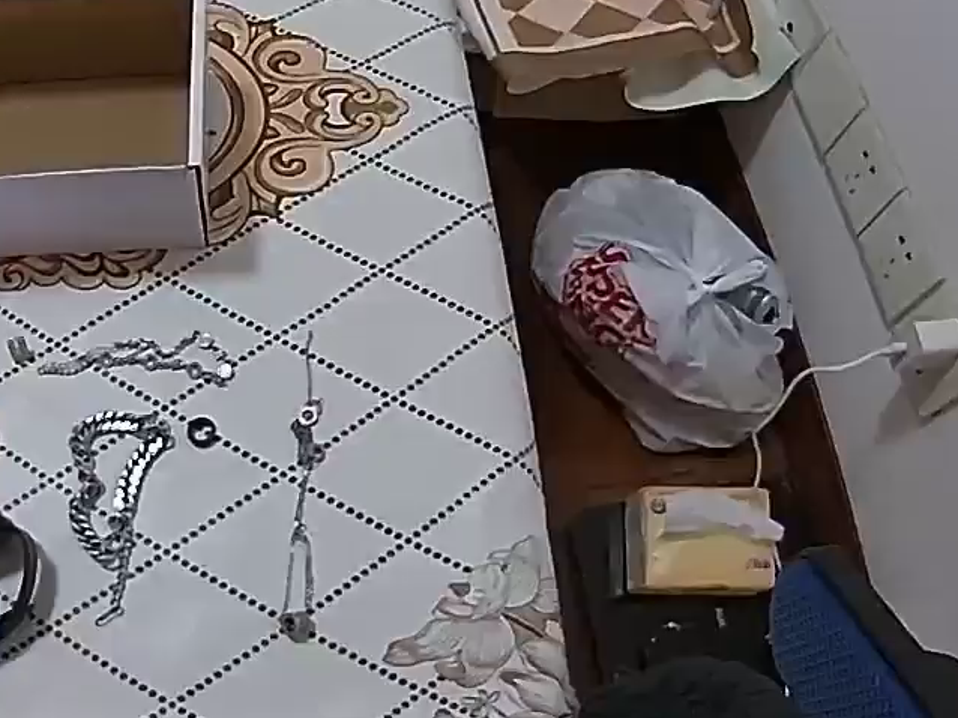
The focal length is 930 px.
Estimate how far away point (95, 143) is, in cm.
48.2
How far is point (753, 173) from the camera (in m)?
0.950
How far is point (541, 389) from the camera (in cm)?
91.5
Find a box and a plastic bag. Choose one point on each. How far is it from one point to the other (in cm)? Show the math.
Box: at (27, 125), depth ≈ 48.3 cm
Plastic bag: at (677, 314), depth ≈ 77.4 cm
Difference across the image ≈ 46.6 cm
Depth difference = 77.4 - 48.3 = 29.1 cm
Straight-line distance = √(difference across the image² + depth difference²) = √(46.6² + 29.1²) = 54.9 cm
